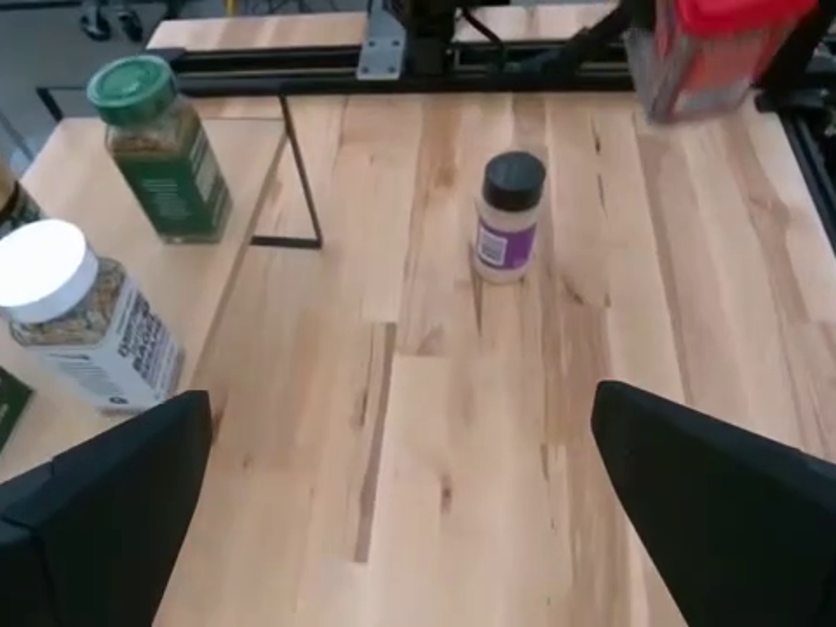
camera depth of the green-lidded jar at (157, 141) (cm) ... 30
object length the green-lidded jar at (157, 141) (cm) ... 11
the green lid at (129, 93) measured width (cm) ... 4
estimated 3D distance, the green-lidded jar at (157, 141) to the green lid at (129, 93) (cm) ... 3
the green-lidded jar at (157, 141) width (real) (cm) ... 5
